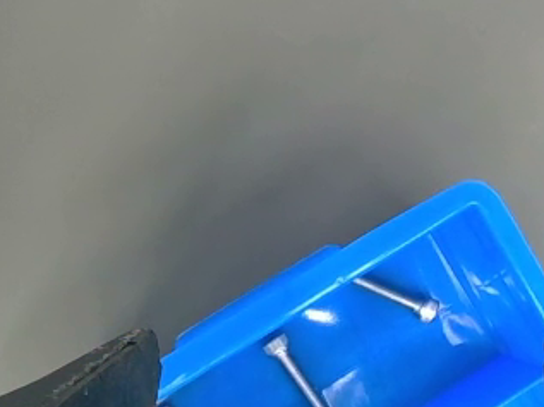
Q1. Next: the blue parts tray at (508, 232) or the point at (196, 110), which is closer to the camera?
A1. the blue parts tray at (508, 232)

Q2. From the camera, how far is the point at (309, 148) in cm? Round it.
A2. about 34 centimetres

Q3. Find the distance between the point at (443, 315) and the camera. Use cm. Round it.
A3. about 33 centimetres

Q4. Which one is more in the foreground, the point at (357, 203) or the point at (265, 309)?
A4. the point at (265, 309)

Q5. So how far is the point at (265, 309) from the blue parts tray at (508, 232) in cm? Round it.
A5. about 10 centimetres

